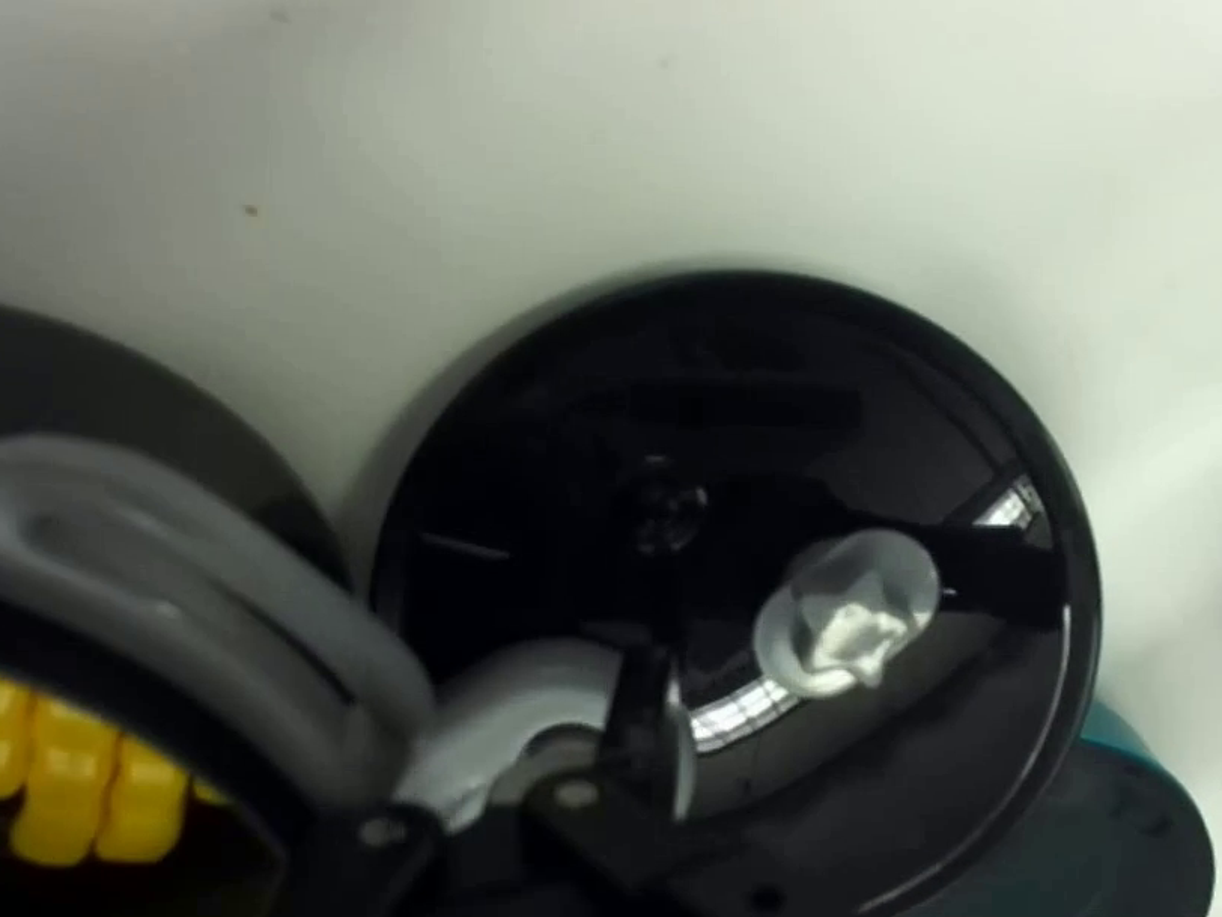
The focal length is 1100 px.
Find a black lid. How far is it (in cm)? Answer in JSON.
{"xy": [741, 416], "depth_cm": 17.7}
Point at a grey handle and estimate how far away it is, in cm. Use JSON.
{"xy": [59, 524], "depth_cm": 9.8}
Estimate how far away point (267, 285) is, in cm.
16.3
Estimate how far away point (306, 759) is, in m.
0.12
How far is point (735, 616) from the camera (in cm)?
18.5
